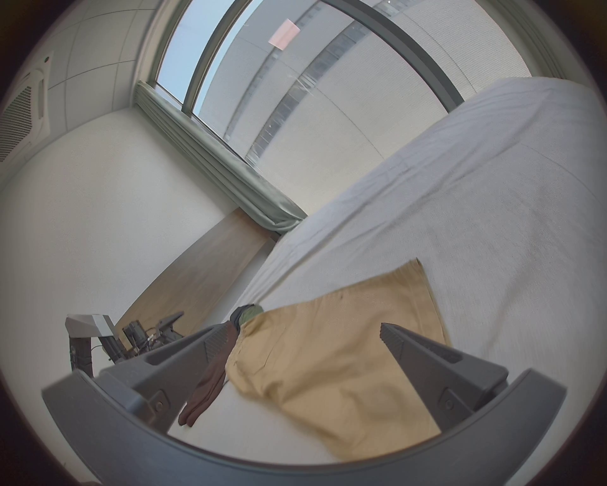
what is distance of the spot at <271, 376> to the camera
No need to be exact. 21 centimeters
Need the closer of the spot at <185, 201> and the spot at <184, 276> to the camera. the spot at <184, 276>
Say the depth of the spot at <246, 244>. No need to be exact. 126 centimeters
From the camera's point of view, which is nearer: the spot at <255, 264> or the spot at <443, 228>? the spot at <443, 228>
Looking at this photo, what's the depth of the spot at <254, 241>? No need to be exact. 132 centimeters
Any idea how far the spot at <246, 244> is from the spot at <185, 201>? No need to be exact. 63 centimeters
